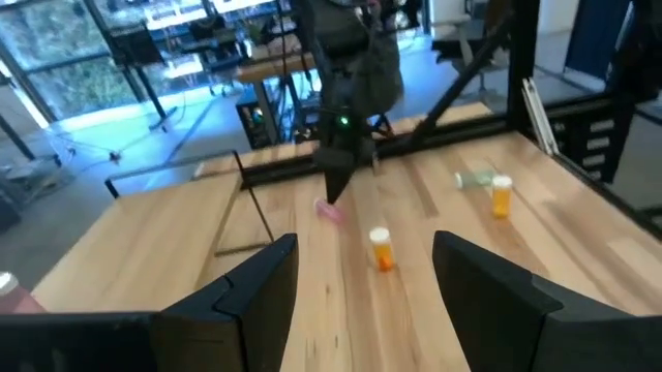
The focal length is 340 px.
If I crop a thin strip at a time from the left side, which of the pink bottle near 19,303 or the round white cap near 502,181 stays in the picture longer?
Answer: the round white cap
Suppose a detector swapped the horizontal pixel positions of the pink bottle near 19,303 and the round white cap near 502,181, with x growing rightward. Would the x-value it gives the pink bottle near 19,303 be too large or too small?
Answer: too large
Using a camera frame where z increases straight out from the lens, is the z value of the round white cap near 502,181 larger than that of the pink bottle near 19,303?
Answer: yes
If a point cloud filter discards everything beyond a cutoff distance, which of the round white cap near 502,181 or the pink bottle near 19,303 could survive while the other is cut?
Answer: the pink bottle
